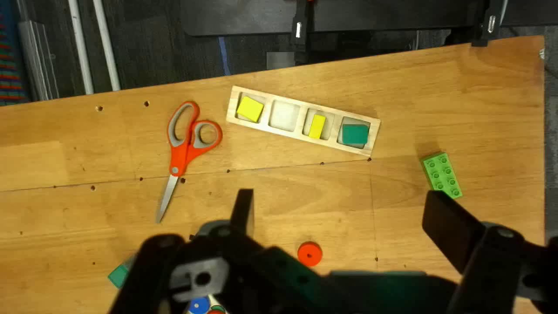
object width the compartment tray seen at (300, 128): 5 cm
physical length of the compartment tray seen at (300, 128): 22 cm
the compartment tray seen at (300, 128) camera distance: 46 cm
